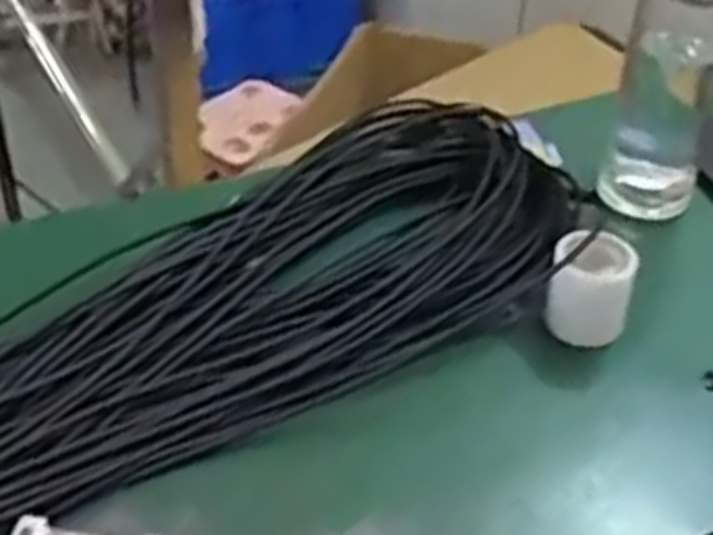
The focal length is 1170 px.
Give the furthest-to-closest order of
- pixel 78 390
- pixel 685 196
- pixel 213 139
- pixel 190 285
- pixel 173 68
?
1. pixel 213 139
2. pixel 173 68
3. pixel 685 196
4. pixel 190 285
5. pixel 78 390

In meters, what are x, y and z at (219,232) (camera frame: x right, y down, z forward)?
(-0.079, -0.020, 0.695)

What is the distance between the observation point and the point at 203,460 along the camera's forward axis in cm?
58.7

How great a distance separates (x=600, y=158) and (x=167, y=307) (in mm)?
321

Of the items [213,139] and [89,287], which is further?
[213,139]

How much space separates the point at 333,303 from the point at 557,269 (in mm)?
130

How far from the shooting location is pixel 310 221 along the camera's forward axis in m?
0.735

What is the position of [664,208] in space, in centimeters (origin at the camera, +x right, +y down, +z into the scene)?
(21.1, -4.1, 78.9)

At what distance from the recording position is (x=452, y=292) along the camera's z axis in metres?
0.688

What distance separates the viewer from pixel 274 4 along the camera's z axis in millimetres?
2184

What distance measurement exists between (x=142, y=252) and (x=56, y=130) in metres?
1.425

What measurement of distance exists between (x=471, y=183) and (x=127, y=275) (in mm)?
223

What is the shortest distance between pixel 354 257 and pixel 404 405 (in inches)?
4.46

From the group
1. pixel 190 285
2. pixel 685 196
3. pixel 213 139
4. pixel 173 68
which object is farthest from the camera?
pixel 213 139

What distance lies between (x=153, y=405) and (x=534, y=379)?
216 mm

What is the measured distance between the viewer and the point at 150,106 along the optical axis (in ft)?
4.302

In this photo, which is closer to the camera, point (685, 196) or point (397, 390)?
point (397, 390)

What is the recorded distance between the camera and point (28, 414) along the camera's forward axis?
0.587 m

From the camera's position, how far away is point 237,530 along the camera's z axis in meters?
0.558

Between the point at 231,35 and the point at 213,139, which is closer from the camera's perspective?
the point at 213,139

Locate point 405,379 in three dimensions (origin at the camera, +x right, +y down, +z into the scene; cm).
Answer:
(2.8, 6.3, 64.6)

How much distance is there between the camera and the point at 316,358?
64.6cm

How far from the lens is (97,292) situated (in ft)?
2.143
